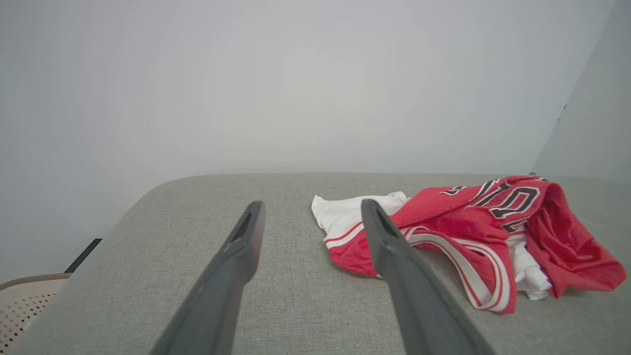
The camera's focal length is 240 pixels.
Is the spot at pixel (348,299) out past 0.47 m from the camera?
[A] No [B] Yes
A
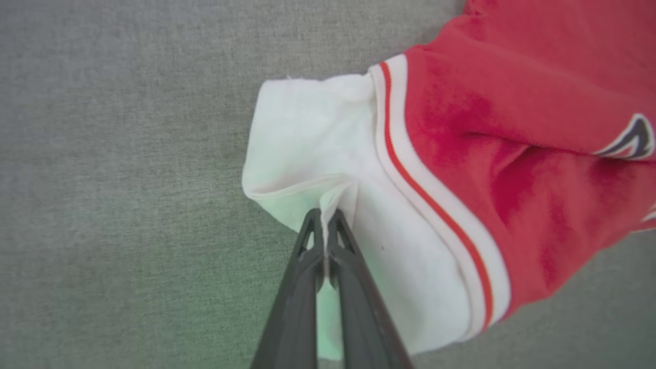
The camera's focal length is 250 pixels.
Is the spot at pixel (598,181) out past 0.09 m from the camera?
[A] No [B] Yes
B
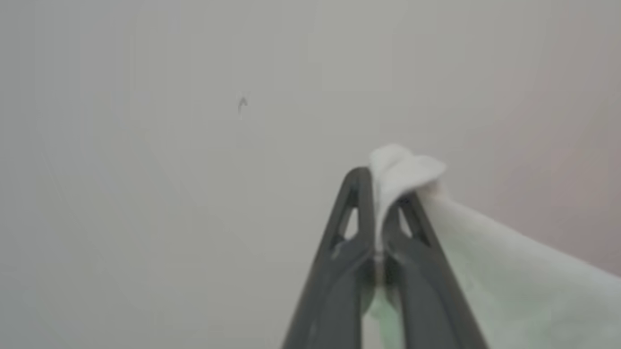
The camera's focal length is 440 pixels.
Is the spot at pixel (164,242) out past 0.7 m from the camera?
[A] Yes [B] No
B
